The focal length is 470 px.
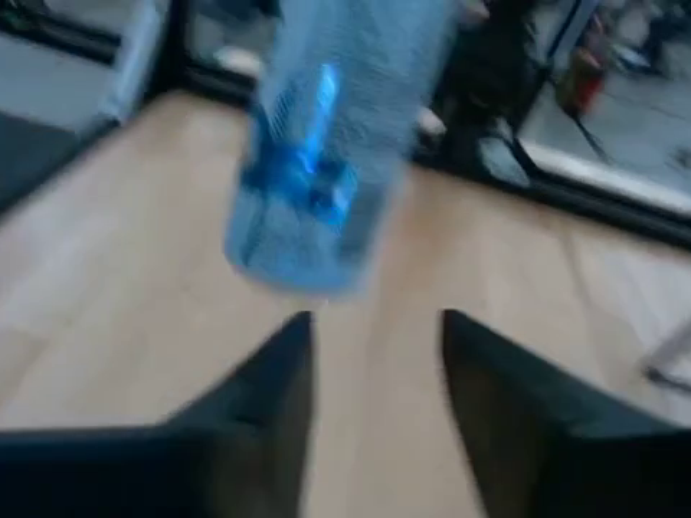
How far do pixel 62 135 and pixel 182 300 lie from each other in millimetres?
232

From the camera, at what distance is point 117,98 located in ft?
1.552

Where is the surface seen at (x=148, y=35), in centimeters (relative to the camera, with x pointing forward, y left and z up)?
(48.4, 21.0, 23.9)

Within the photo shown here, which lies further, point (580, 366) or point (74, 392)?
point (580, 366)

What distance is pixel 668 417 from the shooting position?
35.9 centimetres

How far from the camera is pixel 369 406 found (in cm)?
29.4

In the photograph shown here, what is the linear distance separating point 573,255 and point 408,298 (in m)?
0.232

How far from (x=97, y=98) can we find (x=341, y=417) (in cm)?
42.4

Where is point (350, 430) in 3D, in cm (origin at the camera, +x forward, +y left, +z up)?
(27.7, -0.3, -10.2)

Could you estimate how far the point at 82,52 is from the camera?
0.548m

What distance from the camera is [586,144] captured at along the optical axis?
10.975ft

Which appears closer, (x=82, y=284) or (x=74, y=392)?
(x=74, y=392)

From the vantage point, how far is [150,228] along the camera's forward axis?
14.28 inches

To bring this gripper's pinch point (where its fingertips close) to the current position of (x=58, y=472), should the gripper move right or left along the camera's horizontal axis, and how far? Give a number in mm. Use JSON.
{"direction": "left", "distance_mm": 28}

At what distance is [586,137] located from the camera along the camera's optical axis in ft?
11.289

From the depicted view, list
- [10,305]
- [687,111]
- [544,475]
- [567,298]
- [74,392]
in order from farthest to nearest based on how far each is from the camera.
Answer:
[687,111] → [567,298] → [10,305] → [74,392] → [544,475]

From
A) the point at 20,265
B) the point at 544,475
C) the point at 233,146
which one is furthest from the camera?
the point at 233,146

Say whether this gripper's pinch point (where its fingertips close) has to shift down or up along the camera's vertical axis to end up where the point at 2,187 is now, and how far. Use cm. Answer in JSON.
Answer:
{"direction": "up", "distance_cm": 7.3}

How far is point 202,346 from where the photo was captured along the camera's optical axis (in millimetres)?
293

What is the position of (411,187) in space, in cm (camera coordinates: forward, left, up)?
(52.3, -7.2, 8.0)

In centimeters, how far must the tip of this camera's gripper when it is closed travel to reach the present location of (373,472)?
18.3

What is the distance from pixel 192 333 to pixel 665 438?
11.26 inches

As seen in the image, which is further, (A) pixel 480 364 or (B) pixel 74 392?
(B) pixel 74 392

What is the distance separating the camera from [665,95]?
13.366ft

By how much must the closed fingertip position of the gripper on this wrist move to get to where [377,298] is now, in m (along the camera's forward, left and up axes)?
(0.262, -0.019, -0.013)

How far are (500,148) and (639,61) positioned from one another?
15.551 ft

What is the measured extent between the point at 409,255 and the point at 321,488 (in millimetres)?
230
